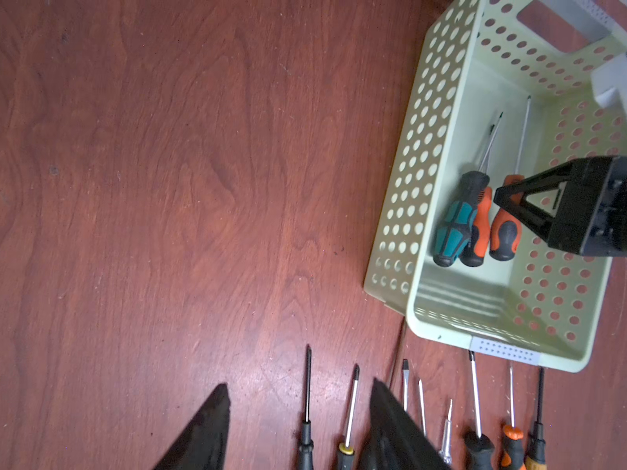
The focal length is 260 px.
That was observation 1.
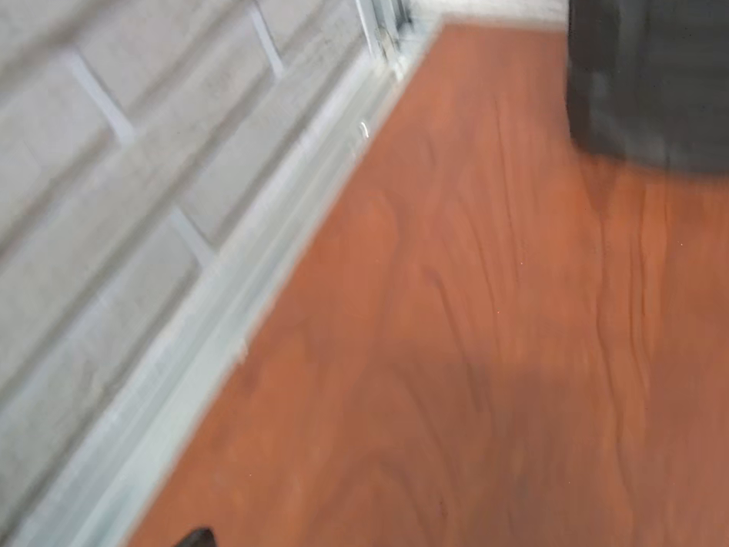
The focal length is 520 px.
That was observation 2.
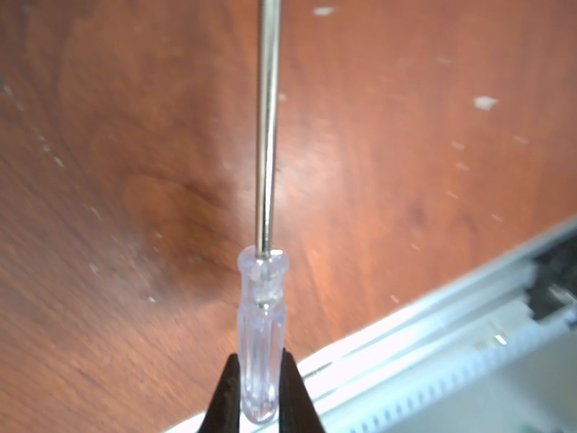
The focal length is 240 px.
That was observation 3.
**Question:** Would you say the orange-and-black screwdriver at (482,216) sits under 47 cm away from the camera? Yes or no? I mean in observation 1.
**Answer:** yes

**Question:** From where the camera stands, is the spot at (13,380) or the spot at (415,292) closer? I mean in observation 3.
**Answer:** the spot at (13,380)

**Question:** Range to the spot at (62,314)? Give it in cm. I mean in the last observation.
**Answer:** 9.1 cm

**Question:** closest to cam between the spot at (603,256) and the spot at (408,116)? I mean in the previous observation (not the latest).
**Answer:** the spot at (603,256)

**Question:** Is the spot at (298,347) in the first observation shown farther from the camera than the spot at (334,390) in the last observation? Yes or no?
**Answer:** yes

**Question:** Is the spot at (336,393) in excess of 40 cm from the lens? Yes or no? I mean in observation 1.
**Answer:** no

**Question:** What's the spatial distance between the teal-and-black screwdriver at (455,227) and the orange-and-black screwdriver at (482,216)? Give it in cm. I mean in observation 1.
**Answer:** 4.6 cm

